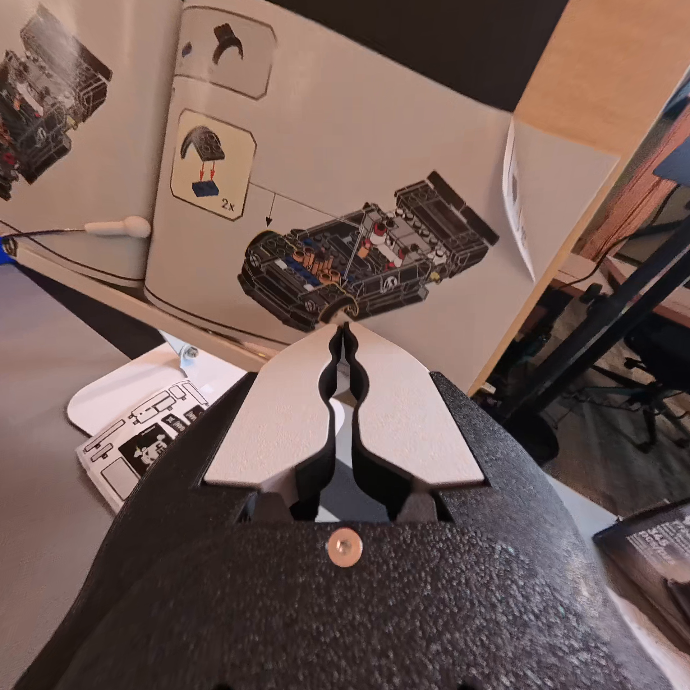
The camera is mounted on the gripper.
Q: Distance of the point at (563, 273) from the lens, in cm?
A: 125.7 cm
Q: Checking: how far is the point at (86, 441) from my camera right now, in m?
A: 0.242 m
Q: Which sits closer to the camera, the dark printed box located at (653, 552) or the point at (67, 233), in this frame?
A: the point at (67, 233)
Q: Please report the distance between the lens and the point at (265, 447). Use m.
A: 0.071 m
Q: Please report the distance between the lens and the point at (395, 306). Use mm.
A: 127 mm
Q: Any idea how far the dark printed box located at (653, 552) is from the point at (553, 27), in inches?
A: 15.4 in
